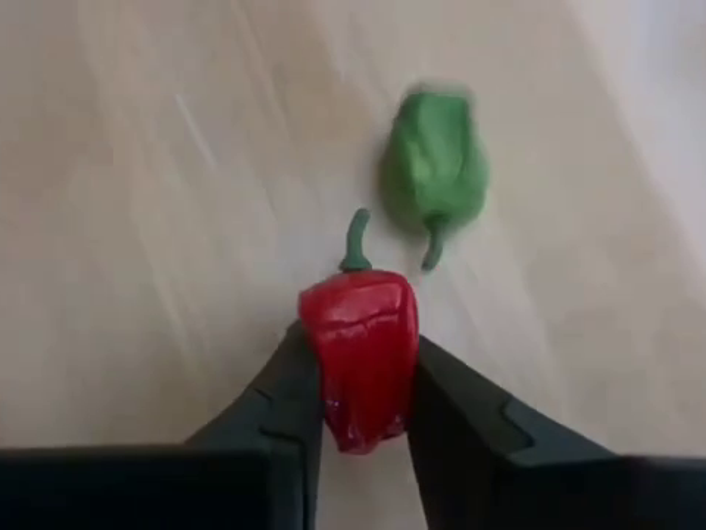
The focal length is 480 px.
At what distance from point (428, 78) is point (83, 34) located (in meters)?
0.098

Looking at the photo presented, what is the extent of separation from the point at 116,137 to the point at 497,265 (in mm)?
108

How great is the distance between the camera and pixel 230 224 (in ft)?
0.407

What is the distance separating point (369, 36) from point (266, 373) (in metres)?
0.104

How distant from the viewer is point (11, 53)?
0.125 m

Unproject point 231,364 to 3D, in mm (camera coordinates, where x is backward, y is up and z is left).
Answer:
(-118, -25, 31)

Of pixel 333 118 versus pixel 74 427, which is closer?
pixel 74 427

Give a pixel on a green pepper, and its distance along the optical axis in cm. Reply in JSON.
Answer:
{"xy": [437, 167], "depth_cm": 11.1}

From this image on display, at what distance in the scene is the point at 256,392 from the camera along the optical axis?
73mm

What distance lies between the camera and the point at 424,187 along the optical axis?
108 millimetres

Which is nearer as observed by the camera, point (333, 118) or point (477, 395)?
point (477, 395)

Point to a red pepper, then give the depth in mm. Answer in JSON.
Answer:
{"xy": [359, 358], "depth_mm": 91}

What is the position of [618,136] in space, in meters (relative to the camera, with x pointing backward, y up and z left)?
(-0.141, 0.037, -0.076)

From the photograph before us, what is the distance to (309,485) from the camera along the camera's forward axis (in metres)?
0.063

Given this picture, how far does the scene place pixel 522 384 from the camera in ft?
0.411

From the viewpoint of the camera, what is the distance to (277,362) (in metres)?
0.085

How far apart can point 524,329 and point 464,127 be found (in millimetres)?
55

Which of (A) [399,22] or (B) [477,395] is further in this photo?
(A) [399,22]

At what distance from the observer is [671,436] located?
0.127 meters
